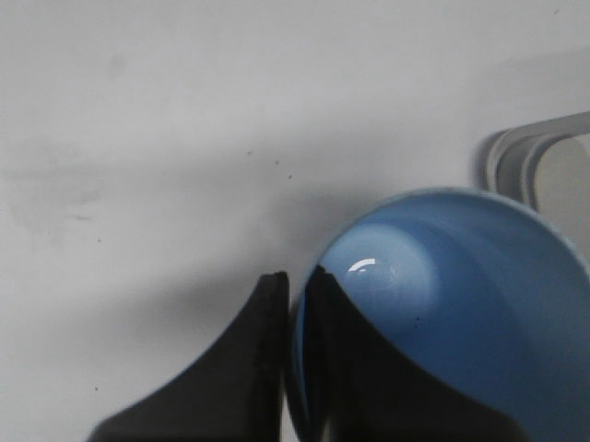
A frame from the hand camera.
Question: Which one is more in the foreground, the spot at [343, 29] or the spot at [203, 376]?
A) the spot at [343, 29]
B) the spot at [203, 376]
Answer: B

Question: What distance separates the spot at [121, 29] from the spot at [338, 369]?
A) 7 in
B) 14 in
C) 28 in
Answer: A

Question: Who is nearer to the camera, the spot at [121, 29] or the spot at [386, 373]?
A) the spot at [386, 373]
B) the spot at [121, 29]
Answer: A

